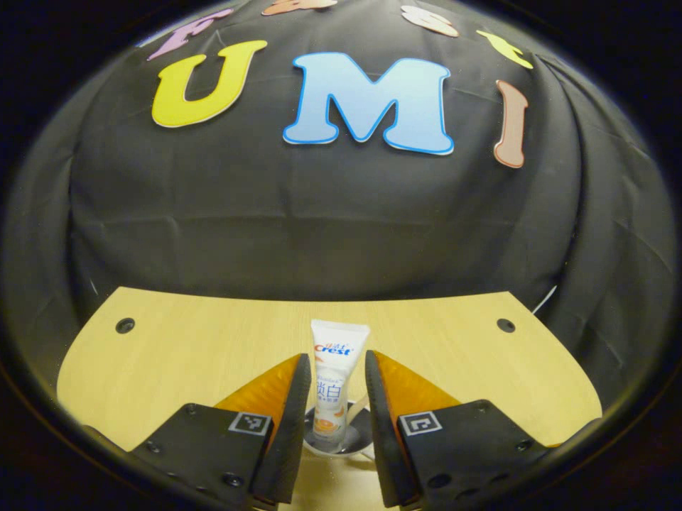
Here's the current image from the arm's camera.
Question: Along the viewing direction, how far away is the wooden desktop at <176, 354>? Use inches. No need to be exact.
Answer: Roughly 12 in from the viewpoint.

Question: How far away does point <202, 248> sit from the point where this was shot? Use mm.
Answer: That's 519 mm.

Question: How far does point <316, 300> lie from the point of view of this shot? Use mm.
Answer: Close to 601 mm.

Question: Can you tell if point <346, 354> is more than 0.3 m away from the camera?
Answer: no

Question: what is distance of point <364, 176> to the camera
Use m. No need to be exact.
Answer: Around 0.48 m.

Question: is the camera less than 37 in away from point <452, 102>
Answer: yes

